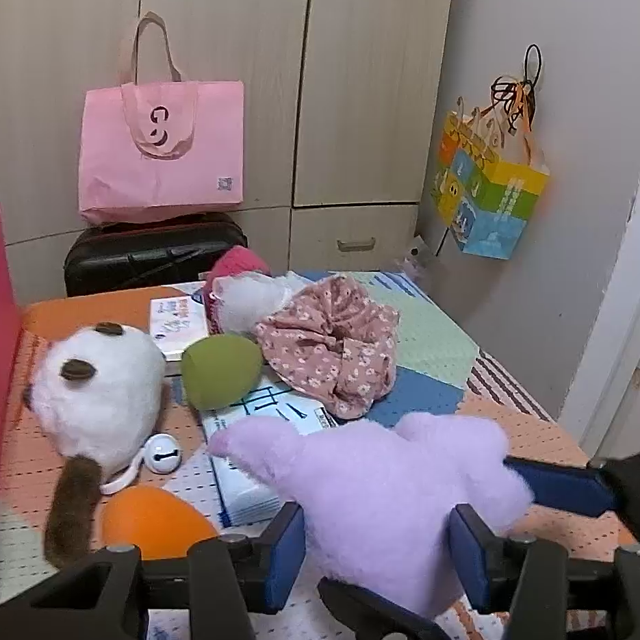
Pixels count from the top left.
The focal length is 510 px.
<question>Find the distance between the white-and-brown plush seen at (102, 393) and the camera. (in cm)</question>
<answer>22.6</answer>
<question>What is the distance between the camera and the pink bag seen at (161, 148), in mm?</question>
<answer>799</answer>
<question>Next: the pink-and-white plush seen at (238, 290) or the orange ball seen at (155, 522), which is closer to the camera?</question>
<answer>orange ball</answer>
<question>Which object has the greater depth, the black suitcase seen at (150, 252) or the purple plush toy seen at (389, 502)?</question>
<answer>black suitcase</answer>
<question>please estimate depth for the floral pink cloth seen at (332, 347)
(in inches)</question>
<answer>12.0</answer>
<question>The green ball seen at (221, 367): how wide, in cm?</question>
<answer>4.7</answer>
